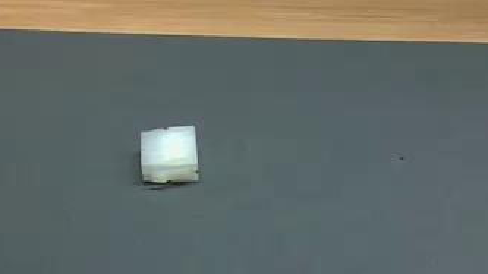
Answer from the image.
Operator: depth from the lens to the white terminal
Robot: 0.387 meters
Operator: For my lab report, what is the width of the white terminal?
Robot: 0.024 meters
